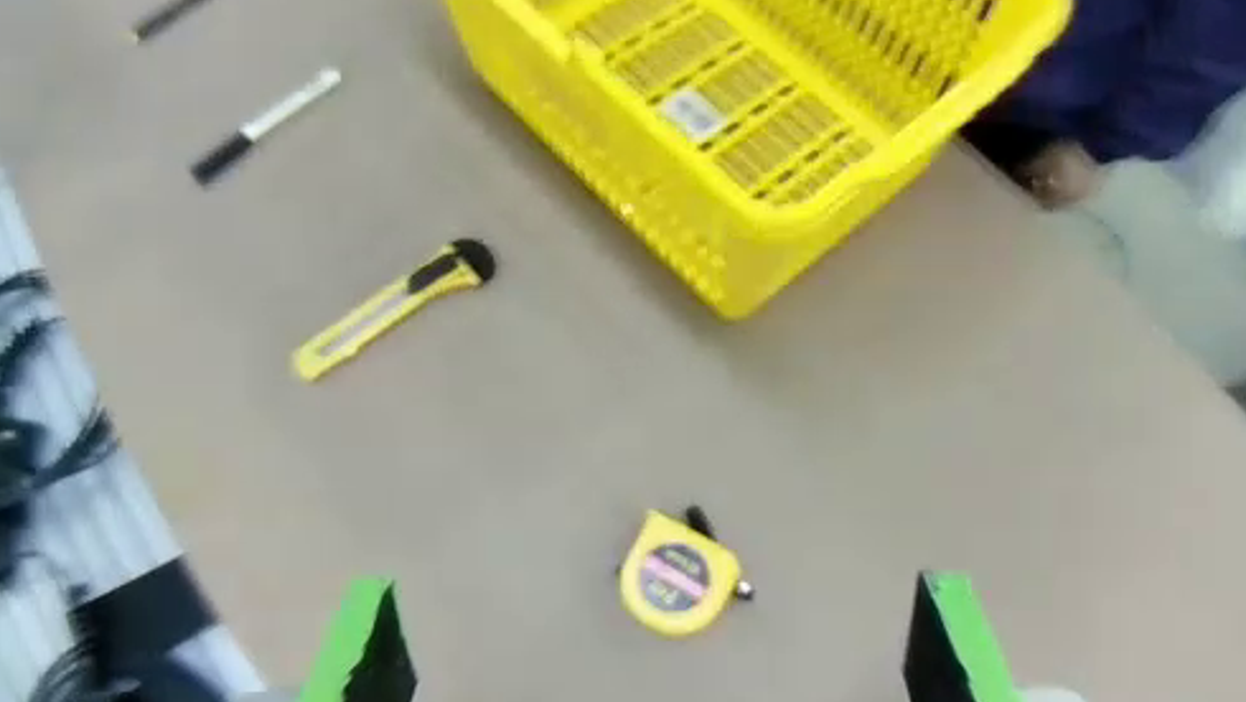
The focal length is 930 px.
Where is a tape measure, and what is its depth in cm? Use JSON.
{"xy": [682, 576], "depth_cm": 49.1}
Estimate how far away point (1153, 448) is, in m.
0.545
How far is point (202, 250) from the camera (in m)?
0.599
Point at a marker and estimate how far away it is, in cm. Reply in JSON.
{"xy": [293, 105], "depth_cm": 64.8}
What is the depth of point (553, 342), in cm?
57.4
